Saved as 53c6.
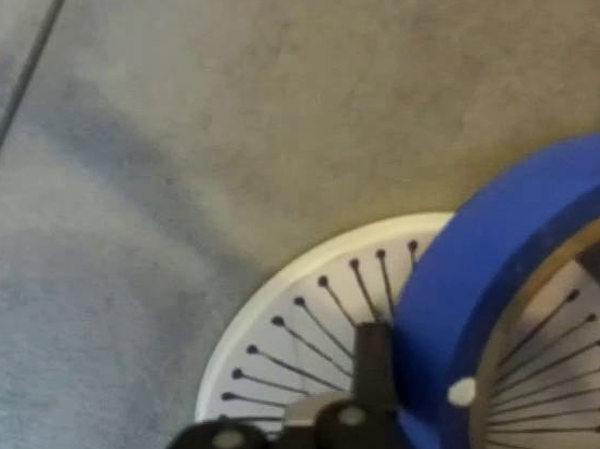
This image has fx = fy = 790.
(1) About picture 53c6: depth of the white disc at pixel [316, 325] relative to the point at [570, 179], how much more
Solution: About 24 mm
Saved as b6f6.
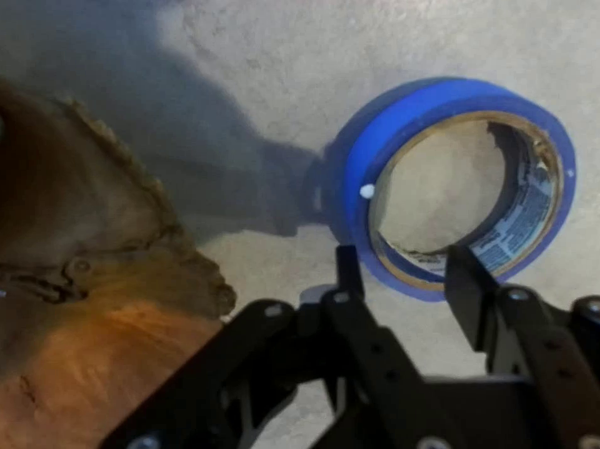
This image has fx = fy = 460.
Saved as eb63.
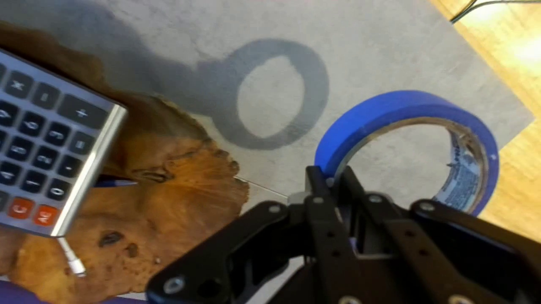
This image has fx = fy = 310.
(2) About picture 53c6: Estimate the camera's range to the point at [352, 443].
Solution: About 115 mm
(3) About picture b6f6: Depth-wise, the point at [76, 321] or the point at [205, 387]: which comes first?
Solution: The point at [205, 387]
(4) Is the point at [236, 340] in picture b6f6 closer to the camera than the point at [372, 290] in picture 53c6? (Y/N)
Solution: Y
